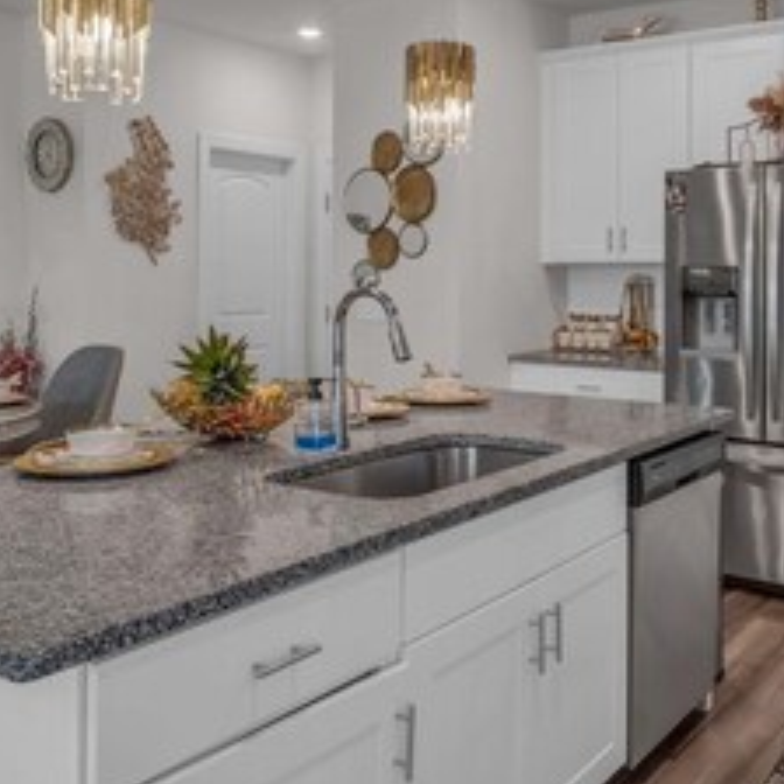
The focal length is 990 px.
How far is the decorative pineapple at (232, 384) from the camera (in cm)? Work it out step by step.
Edges: (180, 343), (268, 436)
Actual span ≈ 28.9 cm
Span in the image = √((268 - 180)² + (436 - 343)²) = 128 px
Distance from the camera = focal length · actual span / span in the image = 990 · 28.9 / 128 = 223.5 cm
